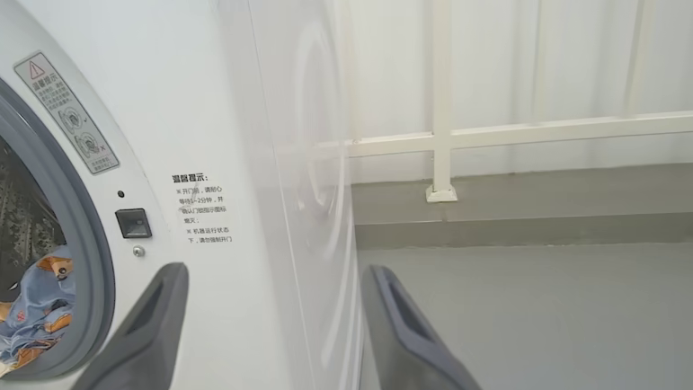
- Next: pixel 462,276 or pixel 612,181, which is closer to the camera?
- Pixel 462,276
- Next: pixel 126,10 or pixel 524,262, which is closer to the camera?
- Pixel 126,10
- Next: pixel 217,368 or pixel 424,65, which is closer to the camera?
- Pixel 217,368
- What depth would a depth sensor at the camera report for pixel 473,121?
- 48.9 inches
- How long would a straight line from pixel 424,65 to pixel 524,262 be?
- 21.1 inches
